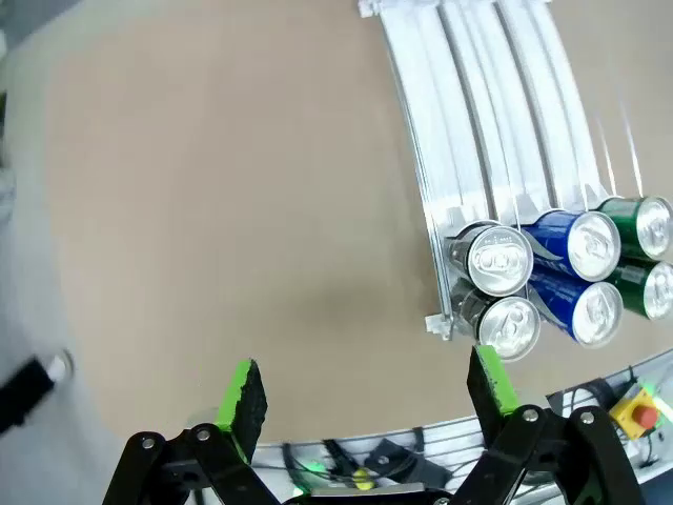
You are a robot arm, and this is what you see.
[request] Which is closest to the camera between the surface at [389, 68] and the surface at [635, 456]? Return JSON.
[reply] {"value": "surface at [389, 68]"}
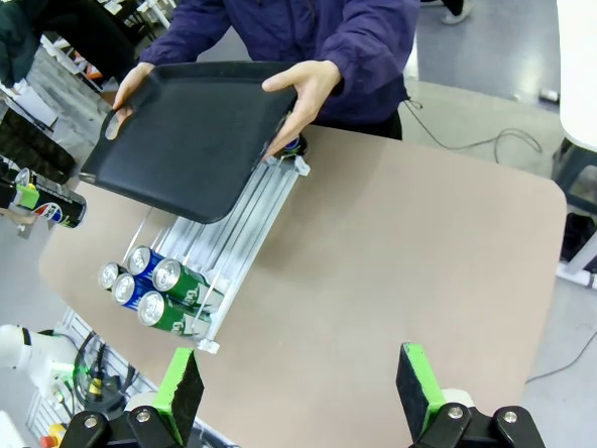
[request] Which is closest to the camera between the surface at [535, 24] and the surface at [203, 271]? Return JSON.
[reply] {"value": "surface at [203, 271]"}
